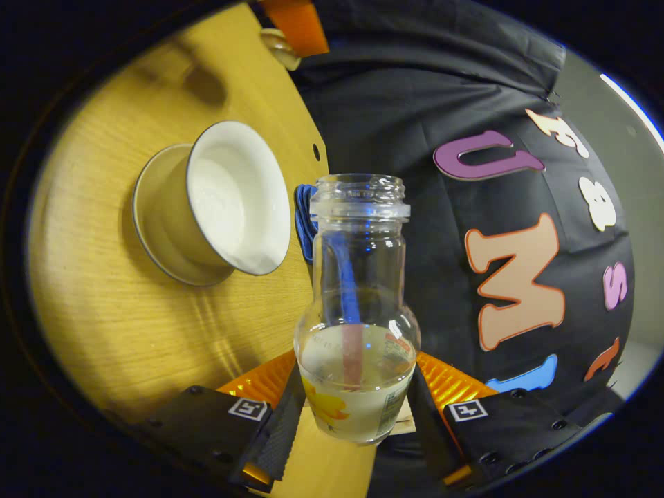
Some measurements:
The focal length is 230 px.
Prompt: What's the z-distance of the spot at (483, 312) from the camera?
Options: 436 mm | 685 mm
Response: 436 mm

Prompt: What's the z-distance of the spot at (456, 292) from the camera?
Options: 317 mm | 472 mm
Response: 472 mm

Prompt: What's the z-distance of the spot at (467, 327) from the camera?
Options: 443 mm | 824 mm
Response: 443 mm

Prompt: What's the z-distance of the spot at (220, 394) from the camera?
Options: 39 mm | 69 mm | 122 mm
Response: 69 mm

